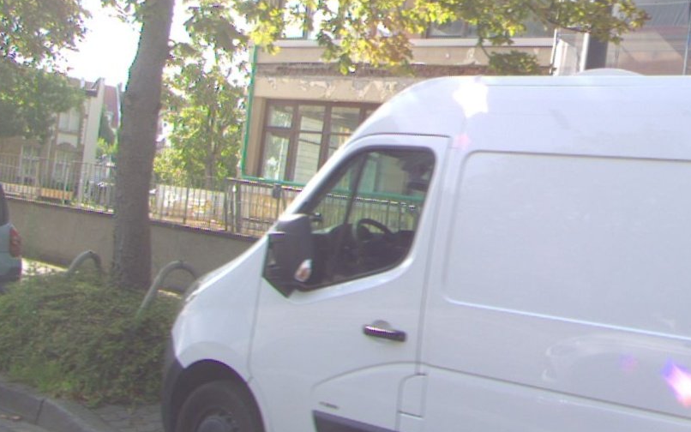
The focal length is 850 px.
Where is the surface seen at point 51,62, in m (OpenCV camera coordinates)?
(-4.75, -2.45, 15.89)

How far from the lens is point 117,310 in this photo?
7.27 meters

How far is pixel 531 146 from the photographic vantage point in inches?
149

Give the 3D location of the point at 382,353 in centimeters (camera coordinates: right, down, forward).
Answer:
(19, 65, 414)

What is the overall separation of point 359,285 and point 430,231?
1.62ft

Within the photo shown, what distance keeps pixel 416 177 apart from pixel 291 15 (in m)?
5.83

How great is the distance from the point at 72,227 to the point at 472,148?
1265 cm

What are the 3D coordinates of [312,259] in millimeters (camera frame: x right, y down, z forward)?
(-147, 224, 4608)

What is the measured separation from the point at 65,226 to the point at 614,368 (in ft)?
44.9

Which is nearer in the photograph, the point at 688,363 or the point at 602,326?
the point at 688,363

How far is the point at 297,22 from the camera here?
9.63 m

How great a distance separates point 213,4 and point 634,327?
4995mm

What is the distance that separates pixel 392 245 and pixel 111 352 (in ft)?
10.5

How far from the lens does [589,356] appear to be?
3407 millimetres

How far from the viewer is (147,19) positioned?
754 cm

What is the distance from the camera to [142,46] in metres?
7.61

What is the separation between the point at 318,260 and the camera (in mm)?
4593

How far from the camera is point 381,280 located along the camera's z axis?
4.21 m

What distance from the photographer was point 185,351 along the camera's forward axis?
16.8 feet
